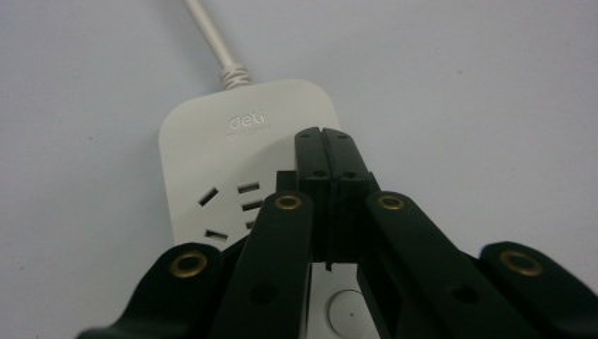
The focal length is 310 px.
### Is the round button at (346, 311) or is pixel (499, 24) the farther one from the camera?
pixel (499, 24)

